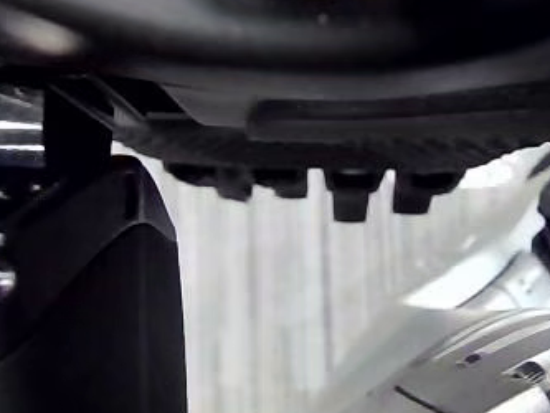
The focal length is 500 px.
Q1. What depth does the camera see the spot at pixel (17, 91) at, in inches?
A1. 2.2

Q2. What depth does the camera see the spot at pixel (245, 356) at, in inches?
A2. 27.7

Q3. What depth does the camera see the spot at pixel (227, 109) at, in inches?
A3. 2.5

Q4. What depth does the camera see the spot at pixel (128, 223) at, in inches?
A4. 2.5

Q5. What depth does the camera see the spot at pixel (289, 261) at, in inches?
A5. 27.2

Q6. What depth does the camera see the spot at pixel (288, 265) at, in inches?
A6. 27.2

